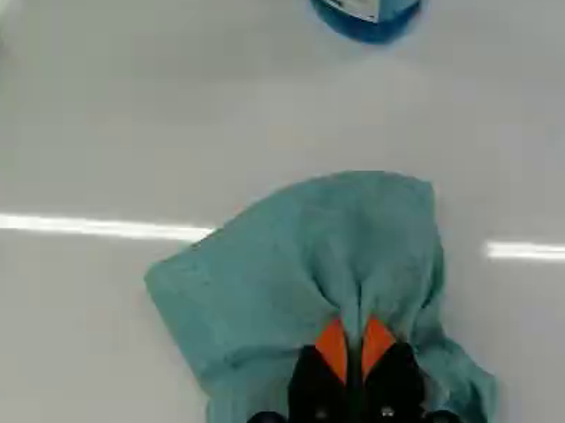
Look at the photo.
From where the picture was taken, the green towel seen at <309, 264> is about 18 centimetres away.
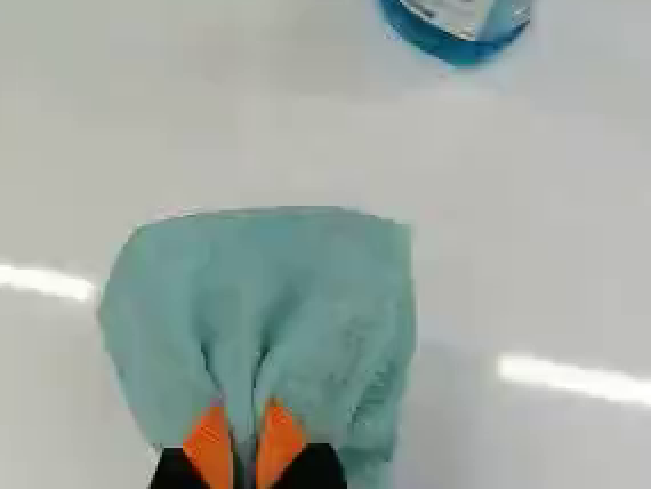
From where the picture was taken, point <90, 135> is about 34 centimetres away.
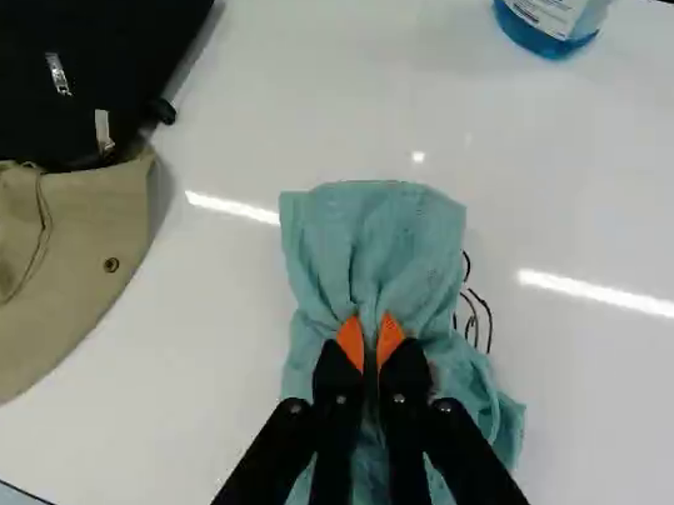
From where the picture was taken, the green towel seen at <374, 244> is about 18 centimetres away.
